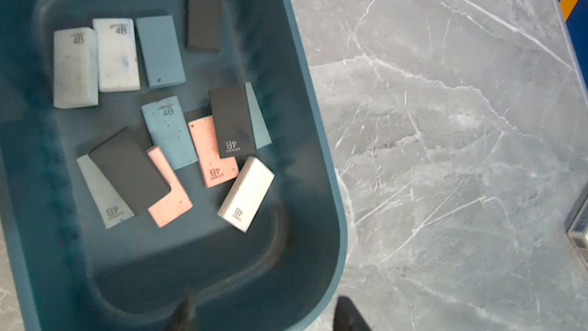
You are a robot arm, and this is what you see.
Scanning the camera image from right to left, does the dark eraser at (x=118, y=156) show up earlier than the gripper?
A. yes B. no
B
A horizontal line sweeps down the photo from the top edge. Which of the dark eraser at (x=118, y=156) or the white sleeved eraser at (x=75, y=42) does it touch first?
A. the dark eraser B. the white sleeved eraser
B
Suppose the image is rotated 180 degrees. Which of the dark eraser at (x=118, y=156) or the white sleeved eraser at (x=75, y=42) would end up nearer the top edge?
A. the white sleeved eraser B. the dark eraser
B
